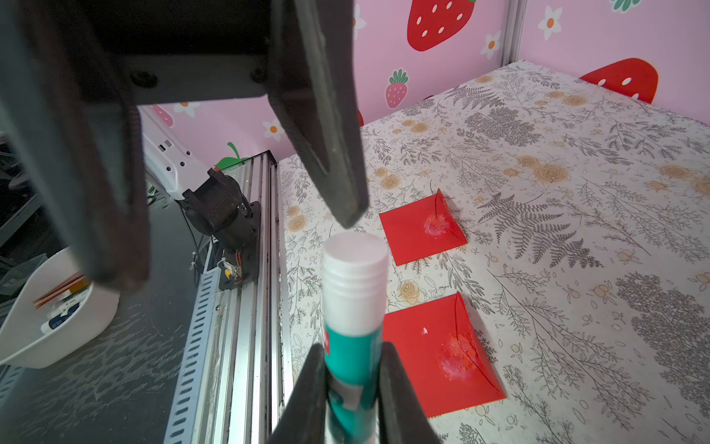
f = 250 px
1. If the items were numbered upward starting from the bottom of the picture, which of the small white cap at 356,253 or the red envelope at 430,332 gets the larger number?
the small white cap
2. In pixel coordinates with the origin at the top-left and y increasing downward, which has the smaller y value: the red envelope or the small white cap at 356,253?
the small white cap
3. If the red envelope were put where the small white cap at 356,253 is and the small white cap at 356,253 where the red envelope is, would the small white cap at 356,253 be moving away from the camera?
yes
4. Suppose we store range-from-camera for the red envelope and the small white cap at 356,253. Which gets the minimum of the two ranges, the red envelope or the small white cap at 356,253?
the small white cap
